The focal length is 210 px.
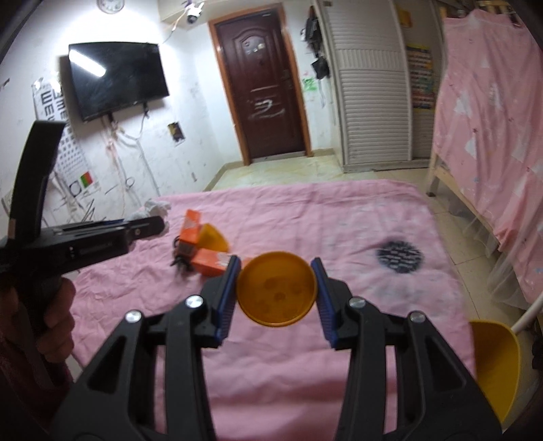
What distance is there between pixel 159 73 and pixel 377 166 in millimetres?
2224

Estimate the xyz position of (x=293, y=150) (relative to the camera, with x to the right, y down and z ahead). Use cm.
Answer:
(24.1, -82.2, 260.8)

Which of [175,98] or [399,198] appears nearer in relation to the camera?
[399,198]

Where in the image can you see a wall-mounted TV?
(115,78)

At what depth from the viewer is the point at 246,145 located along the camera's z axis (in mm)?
2602

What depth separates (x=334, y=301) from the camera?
7.8 centimetres

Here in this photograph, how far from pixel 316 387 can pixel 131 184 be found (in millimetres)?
1471

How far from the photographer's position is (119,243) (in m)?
0.110

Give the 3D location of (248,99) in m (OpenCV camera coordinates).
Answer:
(-0.330, -1.406, 2.296)

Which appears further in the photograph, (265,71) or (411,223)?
(265,71)

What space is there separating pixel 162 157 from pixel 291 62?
5.654ft

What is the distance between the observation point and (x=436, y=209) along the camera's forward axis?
4.145 ft

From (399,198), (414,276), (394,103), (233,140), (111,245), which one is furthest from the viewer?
(233,140)

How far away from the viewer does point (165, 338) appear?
61 mm

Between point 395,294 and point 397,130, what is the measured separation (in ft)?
6.767

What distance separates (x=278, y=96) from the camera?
89.28 inches

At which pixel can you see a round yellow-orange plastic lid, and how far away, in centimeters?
(277,288), 10.3 centimeters

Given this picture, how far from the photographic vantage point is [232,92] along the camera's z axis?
222.5cm

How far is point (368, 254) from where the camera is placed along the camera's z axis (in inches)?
8.13

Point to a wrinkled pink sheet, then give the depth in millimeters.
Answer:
[305, 217], 280 millimeters
